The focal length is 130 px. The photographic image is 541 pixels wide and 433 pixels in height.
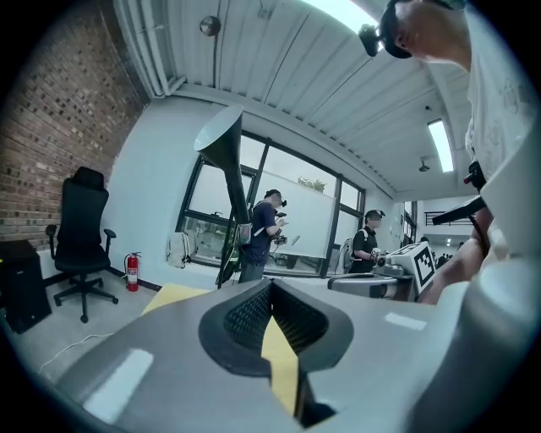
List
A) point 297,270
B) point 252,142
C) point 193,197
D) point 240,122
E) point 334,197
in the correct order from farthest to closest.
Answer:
1. point 334,197
2. point 297,270
3. point 252,142
4. point 193,197
5. point 240,122

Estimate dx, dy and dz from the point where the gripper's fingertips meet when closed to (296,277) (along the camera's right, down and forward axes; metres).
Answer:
(0.459, 1.033, 1.987)

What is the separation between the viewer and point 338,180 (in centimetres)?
251.3

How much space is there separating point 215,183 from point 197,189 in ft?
0.912

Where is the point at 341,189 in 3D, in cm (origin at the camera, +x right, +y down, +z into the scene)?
(151.6, -56.2, 248.1)

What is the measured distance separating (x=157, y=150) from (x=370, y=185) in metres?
4.151

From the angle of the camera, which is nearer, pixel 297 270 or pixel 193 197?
pixel 193 197

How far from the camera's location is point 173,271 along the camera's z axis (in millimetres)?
1259

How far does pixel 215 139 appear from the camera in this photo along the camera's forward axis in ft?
0.712

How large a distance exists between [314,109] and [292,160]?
0.920 meters

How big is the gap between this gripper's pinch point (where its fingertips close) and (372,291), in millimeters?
148

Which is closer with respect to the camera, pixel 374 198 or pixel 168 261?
pixel 168 261

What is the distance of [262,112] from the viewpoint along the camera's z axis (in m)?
1.560

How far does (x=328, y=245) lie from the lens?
236.2 centimetres

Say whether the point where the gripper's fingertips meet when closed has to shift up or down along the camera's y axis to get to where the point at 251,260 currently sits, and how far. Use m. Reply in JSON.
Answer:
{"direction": "down", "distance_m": 0.381}

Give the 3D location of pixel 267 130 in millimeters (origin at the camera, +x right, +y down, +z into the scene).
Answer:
(-35, -1381, 1832)

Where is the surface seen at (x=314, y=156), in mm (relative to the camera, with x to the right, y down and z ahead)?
(843, -1133, 2232)

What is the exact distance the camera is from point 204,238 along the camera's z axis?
5.651 ft

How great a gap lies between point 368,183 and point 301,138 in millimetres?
2008

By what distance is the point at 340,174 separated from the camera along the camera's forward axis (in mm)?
2532

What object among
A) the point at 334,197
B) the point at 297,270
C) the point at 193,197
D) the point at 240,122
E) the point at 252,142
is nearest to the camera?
the point at 240,122

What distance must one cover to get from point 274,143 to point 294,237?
5.503ft

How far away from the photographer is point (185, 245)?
136.5cm

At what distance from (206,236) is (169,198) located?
727mm

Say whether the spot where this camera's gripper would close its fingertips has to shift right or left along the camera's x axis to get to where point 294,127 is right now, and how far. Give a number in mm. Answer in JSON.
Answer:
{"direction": "right", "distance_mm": 376}

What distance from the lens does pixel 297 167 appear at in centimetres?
222.0

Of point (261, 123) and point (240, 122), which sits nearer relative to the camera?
point (240, 122)
